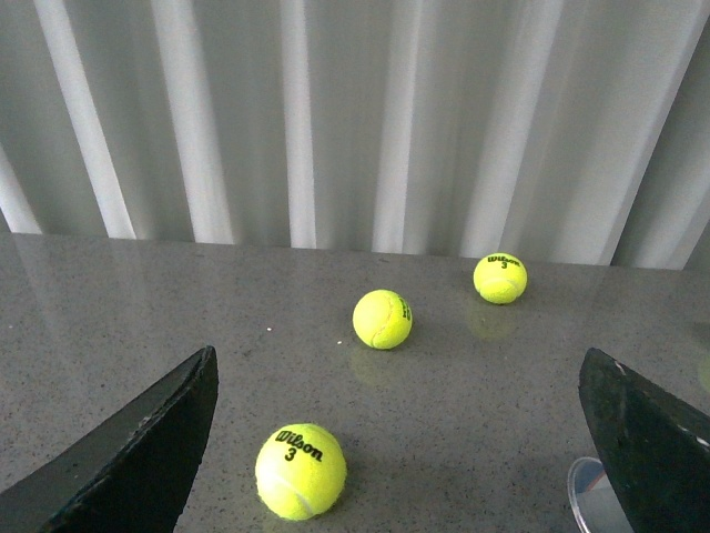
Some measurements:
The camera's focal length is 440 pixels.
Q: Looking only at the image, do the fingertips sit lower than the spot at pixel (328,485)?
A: No.
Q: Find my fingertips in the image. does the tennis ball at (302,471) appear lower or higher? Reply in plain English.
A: In the image, the tennis ball at (302,471) appears lower than the fingertips.
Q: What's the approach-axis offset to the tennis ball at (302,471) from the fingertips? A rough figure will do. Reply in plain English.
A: 5 inches forward.
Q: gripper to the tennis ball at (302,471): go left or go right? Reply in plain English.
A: Left!
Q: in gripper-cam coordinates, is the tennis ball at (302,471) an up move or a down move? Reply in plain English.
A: Down in the wrist-cam view.
